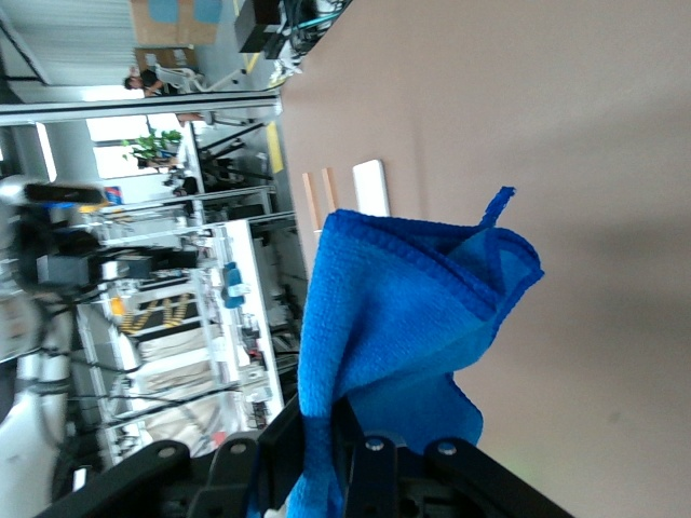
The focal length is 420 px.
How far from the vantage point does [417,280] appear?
0.128m

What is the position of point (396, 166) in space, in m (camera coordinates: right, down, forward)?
(0.093, -0.181, 0.802)

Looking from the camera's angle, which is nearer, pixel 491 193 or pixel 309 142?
pixel 491 193

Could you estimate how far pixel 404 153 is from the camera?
0.771m

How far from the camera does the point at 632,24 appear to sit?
386mm

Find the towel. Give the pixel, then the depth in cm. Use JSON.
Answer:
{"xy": [400, 325], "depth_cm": 13.2}

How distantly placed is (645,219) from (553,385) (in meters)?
0.254

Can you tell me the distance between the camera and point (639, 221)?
1.356 feet

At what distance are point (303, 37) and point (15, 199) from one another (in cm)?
84.6

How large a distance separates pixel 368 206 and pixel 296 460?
0.825 metres

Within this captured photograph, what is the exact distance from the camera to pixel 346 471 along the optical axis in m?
0.110

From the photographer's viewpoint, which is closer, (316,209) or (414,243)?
(414,243)

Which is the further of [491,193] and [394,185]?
[394,185]

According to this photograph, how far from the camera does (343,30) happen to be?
0.888 m

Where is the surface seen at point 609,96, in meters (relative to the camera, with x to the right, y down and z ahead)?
(0.263, -0.165, 0.416)

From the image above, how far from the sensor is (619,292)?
1.462 feet

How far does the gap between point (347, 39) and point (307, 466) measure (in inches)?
36.13

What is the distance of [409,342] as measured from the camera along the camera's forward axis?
132mm
